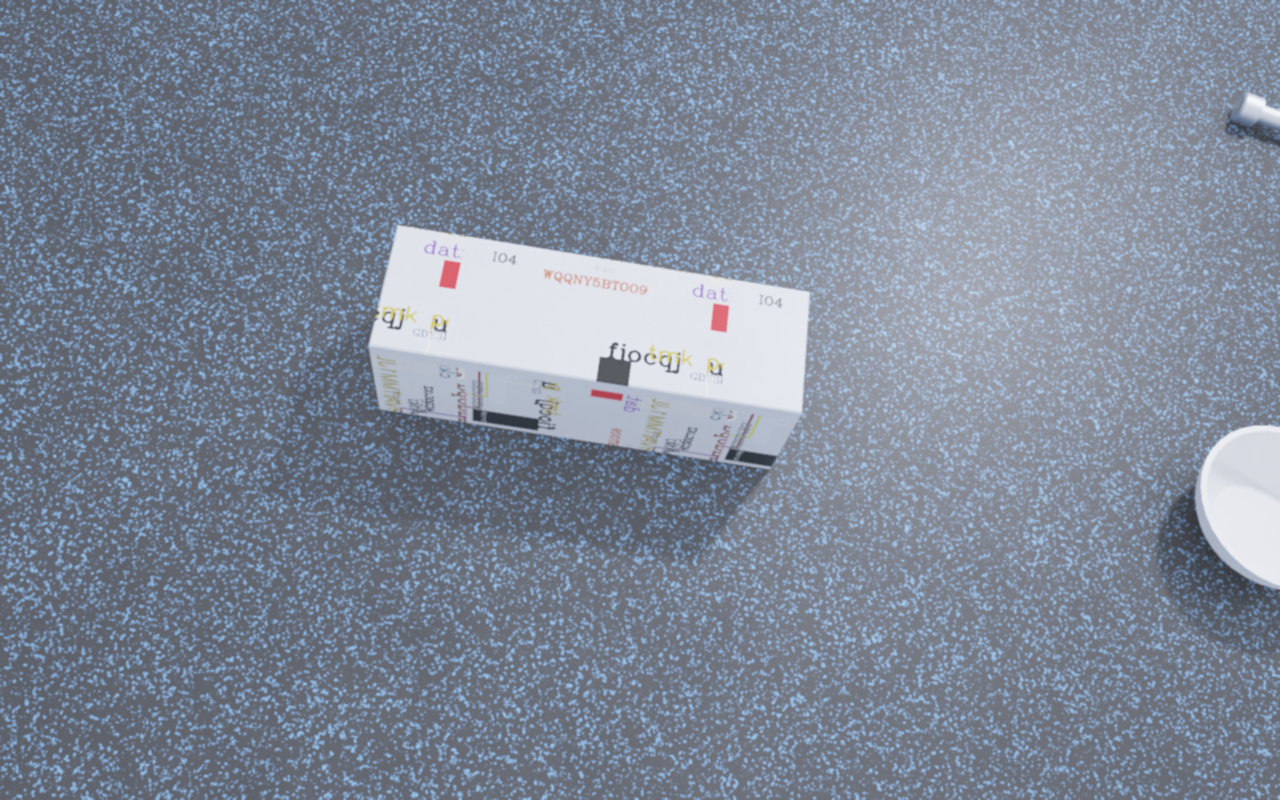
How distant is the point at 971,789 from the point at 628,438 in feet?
0.761

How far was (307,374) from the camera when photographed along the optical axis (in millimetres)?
628

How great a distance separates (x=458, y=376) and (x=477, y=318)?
29 mm

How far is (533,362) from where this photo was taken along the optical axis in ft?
1.858

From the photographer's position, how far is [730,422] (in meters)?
0.589

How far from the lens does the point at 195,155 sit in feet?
2.212

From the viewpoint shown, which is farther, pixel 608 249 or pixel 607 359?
pixel 608 249

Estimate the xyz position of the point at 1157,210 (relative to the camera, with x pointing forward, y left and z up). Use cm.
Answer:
(73.5, -30.7, 11.2)

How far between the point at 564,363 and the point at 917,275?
9.26 inches

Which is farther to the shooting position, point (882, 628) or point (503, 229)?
point (503, 229)

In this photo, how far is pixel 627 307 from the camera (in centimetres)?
58.4

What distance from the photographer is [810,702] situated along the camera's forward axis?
0.587m

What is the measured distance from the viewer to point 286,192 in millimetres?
671

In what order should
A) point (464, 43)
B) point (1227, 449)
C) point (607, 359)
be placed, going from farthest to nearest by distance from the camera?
point (464, 43) > point (1227, 449) > point (607, 359)

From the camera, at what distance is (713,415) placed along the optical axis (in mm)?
585

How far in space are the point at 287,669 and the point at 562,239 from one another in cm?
26.7

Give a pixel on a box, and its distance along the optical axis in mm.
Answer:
(589, 348), 573 mm

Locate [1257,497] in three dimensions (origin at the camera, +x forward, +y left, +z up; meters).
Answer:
(0.657, -0.327, -0.052)
